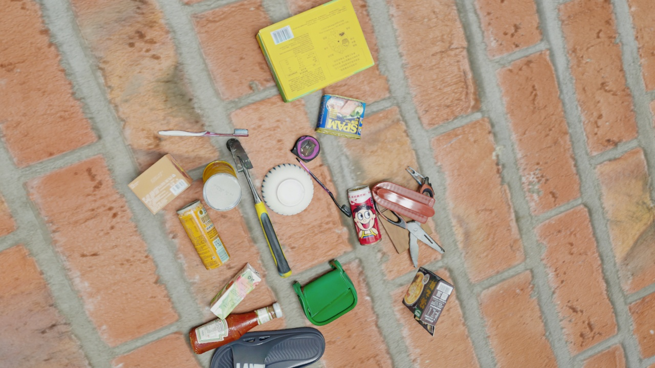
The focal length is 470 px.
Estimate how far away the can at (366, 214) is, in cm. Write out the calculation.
Opposite edges: (357, 185), (371, 244)
Real size across the view ≈ 13.8 cm
Size in the image = √((371 − 357)² + (244 − 185)²) = 61 px
Depth = focal length × real size / size in the image = 470 × 13.8 / 61 = 106.3 cm
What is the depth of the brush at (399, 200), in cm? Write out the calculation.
Opposite edges: (371, 189), (434, 213)
Real size across the view ≈ 15.0 cm
Size in the image = √((434 − 371)² + (213 − 189)²) = 67 px
Depth = focal length × real size / size in the image = 470 × 15.0 / 67 = 105.2 cm
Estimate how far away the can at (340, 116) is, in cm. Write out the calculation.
Opposite edges: (319, 111), (363, 119)
Real size across the view ≈ 10.0 cm
Size in the image = √((363 − 319)² + (119 − 111)²) = 45 px
Depth = focal length × real size / size in the image = 470 × 10.0 / 45 = 104.4 cm
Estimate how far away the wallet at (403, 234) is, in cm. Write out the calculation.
Opposite edges: (379, 206), (405, 251)
Real size across the view ≈ 12.4 cm
Size in the image = √((405 − 379)² + (251 − 206)²) = 52 px
Depth = focal length × real size / size in the image = 470 × 12.4 / 52 = 112.1 cm
